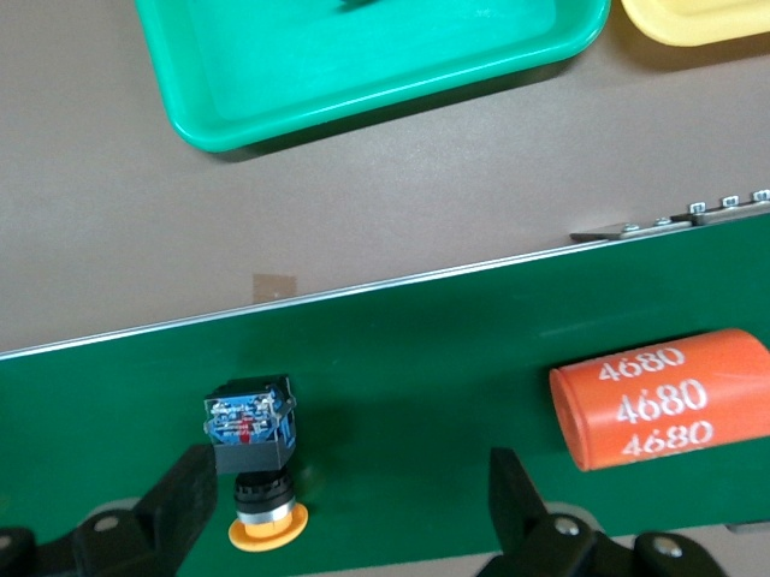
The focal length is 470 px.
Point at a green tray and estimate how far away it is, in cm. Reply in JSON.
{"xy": [253, 71], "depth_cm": 28.5}
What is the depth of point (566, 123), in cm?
27.4
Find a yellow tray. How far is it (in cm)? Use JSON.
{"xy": [677, 23], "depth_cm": 23.5}
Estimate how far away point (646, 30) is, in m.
0.237
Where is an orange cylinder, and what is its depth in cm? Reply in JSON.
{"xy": [682, 396], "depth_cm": 19.1}
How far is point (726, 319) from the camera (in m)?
0.218
